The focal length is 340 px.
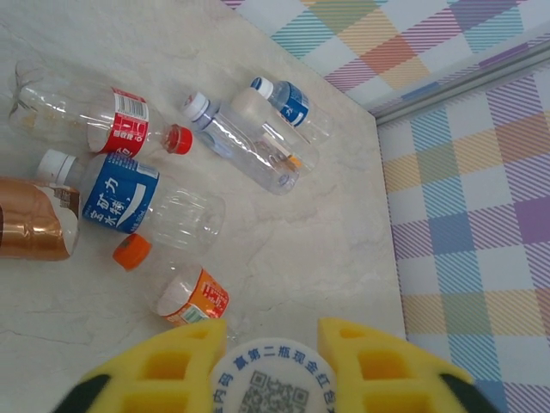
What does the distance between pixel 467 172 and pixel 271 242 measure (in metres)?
0.545

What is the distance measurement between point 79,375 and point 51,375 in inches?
0.82

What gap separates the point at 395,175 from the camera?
0.884 meters

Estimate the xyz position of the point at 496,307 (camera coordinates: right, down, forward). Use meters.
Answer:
(0.467, 0.206, 0.689)

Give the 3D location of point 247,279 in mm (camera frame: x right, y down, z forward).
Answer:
(-30, 93, 440)

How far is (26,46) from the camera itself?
302 millimetres

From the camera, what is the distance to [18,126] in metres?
0.260

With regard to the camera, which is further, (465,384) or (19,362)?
(19,362)

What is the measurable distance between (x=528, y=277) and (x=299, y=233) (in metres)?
0.490

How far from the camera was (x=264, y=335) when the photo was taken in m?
0.441

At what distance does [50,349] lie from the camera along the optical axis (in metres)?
0.267

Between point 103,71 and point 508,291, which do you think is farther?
point 508,291

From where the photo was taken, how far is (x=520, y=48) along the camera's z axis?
2.282 ft

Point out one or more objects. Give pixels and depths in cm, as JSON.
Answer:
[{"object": "white cap", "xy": [273, 379], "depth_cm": 6.5}, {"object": "red-label bottle", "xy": [127, 120], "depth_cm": 29.4}, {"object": "orange-label bottle", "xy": [194, 297], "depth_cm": 31.3}, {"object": "blue-label bottle", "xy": [129, 194], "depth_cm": 28.3}]

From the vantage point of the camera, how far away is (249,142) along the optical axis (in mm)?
429

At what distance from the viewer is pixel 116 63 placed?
366 mm

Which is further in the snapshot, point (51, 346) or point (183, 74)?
point (183, 74)

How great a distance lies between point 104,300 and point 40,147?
146 mm
